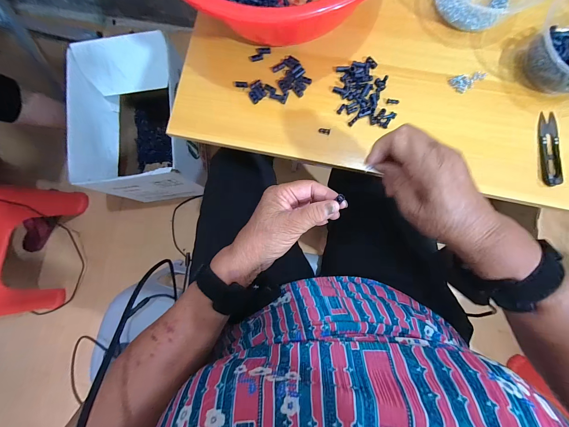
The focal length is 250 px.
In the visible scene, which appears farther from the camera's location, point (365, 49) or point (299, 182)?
point (365, 49)

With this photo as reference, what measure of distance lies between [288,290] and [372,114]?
0.276m

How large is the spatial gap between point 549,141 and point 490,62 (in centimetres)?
13.7

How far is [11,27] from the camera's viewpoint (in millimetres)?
678

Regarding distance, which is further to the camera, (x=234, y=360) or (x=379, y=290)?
(x=379, y=290)

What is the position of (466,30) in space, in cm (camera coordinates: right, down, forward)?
(26.7, -26.8, 36.0)

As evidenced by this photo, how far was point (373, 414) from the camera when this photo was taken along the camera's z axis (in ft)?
0.505

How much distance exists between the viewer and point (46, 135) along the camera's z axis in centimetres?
104.3

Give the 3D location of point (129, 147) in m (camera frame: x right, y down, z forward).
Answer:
(-0.552, -0.235, 0.875)

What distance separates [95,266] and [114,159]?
433 millimetres

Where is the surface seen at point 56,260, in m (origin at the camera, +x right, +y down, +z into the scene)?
(-0.815, 0.166, 0.879)

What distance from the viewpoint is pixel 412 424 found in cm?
14.8

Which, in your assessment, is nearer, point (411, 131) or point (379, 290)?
point (411, 131)

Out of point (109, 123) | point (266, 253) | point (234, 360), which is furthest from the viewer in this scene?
point (109, 123)

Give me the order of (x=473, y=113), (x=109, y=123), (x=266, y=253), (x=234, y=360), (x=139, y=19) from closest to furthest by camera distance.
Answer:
(x=234, y=360) < (x=266, y=253) < (x=473, y=113) < (x=109, y=123) < (x=139, y=19)

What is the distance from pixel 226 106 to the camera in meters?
0.380

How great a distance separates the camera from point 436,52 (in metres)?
0.362

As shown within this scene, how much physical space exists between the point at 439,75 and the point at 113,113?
0.865 meters

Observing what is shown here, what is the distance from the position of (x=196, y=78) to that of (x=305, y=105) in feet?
0.577

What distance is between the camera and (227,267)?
25.0 cm

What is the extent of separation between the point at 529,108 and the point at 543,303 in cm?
28.6

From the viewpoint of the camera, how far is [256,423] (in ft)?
0.513

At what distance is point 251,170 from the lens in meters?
0.451
